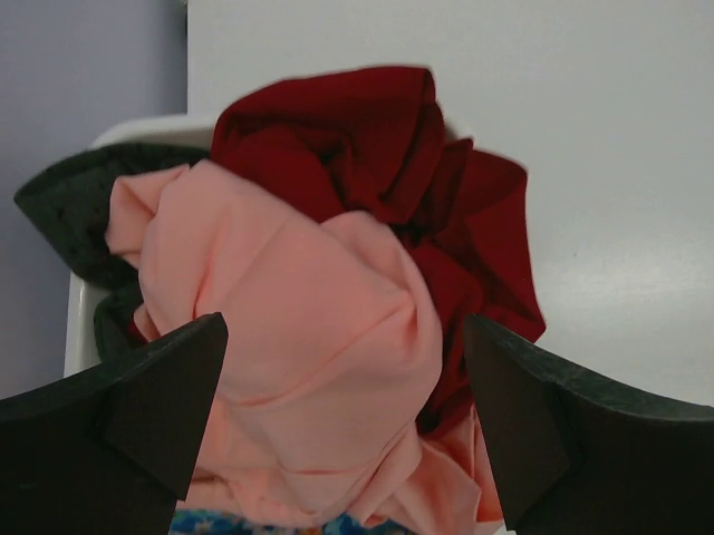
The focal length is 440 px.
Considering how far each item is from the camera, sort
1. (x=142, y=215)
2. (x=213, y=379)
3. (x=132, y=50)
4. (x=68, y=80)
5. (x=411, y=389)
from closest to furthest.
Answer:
(x=213, y=379) → (x=411, y=389) → (x=142, y=215) → (x=68, y=80) → (x=132, y=50)

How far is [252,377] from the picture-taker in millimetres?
236

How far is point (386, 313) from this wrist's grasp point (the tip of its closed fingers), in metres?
0.088

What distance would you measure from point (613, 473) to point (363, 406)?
0.591 feet

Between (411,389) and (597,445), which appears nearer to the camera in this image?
(597,445)

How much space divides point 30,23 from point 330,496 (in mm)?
417

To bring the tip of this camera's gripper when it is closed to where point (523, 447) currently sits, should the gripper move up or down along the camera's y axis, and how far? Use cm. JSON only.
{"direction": "down", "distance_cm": 2.2}

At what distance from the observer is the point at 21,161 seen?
32.1 cm

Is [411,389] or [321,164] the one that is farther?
[321,164]

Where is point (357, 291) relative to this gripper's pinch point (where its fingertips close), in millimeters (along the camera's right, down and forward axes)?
(4, -7, 87)

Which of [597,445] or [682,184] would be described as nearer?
[597,445]

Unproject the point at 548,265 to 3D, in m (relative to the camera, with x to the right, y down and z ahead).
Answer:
(0.181, -0.008, 0.419)

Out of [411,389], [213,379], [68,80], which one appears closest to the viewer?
[213,379]

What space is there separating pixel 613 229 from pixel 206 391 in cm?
41.3

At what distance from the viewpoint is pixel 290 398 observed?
0.235 metres

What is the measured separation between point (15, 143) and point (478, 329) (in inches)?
14.21

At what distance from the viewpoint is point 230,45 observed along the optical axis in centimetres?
49.7

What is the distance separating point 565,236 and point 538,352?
1.177ft

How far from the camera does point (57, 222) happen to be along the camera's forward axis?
0.831ft

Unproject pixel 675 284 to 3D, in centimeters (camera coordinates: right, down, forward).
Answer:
(29.4, 1.0, 40.2)

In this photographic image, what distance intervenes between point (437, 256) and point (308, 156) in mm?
106

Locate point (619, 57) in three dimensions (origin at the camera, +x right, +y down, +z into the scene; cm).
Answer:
(26.4, -22.0, 43.9)

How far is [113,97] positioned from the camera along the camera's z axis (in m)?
0.429

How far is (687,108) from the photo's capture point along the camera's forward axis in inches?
16.66

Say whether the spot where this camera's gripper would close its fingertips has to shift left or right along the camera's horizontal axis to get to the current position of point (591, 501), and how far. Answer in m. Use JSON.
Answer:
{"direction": "right", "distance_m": 0.043}

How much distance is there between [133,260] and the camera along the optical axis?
292 millimetres

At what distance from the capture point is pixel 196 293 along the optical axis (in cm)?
23.8
